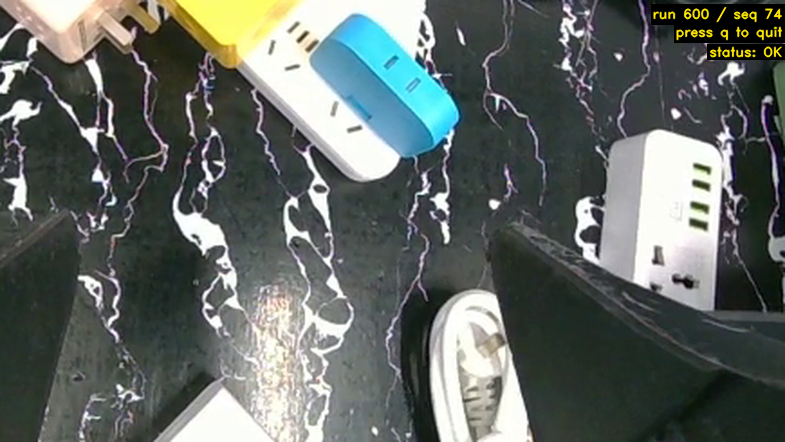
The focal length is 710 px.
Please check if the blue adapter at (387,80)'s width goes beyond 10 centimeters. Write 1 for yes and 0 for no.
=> 0
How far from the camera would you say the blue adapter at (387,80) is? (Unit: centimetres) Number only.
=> 28.2
